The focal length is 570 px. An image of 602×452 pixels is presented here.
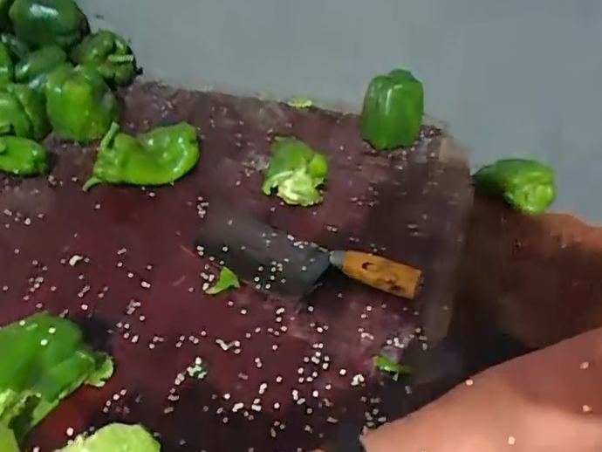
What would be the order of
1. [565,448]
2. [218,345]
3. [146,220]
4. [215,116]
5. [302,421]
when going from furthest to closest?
[215,116], [146,220], [218,345], [302,421], [565,448]

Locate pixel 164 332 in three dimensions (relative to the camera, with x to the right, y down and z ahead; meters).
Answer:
(-0.133, 0.103, 0.553)

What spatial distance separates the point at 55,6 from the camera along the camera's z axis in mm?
813

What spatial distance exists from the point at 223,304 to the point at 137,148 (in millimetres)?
238

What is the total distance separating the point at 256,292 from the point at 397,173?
247mm

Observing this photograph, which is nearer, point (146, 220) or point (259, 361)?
point (259, 361)

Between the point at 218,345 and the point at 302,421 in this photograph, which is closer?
the point at 302,421

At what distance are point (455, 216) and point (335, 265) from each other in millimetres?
152

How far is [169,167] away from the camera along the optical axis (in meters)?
0.702

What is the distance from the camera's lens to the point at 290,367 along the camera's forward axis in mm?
524

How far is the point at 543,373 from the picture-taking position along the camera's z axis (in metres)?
0.325

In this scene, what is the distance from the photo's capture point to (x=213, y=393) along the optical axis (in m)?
0.504

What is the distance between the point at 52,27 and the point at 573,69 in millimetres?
716

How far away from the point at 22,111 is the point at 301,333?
1.605 ft

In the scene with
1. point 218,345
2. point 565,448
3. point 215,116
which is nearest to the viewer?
point 565,448

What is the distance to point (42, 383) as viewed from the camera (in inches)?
18.09

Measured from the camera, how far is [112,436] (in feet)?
1.017

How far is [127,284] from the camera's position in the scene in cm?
60.0

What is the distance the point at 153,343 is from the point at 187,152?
10.12 inches

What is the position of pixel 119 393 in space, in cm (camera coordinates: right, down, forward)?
(-16.0, 14.9, 50.2)

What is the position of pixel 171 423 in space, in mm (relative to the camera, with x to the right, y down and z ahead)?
(-110, 168, 481)

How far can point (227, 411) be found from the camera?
0.492 metres
